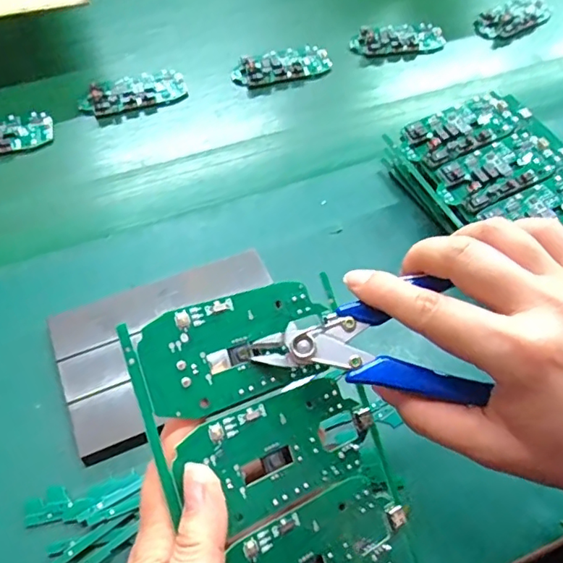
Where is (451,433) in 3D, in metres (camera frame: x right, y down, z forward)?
(0.071, 0.064, 0.226)

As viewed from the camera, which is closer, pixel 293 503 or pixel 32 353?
pixel 293 503

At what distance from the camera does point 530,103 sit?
524 mm

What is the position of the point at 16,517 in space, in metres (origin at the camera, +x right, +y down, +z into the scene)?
(-0.144, 0.128, 0.293)

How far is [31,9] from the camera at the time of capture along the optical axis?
1.505ft

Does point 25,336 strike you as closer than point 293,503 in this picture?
No

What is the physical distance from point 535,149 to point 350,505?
305 millimetres

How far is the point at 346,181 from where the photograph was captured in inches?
17.24

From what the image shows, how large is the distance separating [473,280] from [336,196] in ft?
0.749

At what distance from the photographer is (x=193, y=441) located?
215 mm

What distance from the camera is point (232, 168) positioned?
457 millimetres

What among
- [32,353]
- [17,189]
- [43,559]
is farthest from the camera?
[17,189]

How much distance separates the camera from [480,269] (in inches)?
8.37

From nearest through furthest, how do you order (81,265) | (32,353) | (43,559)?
(43,559)
(32,353)
(81,265)

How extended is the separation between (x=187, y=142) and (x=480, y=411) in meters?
0.344

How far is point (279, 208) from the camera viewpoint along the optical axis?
0.424 m

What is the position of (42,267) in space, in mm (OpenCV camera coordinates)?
(-171, -10, 385)

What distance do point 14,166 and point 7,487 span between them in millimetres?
270

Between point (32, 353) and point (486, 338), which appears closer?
point (486, 338)

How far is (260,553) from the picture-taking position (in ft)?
0.720

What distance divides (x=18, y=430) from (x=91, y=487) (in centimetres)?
6.0

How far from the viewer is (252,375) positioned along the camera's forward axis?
237 mm

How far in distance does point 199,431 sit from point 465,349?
0.111m
